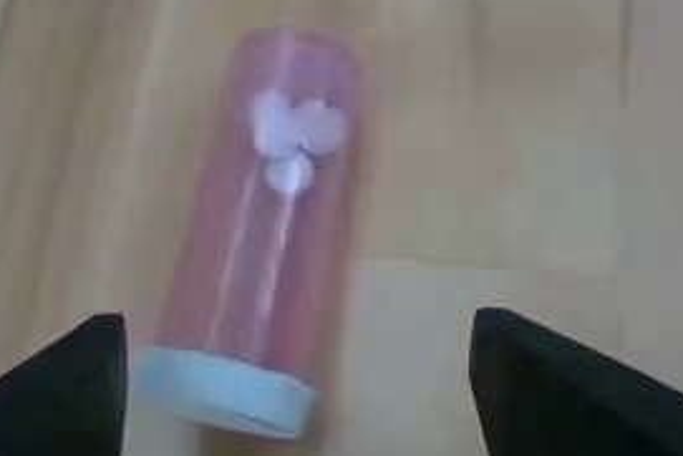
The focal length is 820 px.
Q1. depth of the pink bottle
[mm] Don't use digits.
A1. one hundred thirty-six millimetres

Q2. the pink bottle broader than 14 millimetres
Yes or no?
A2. yes

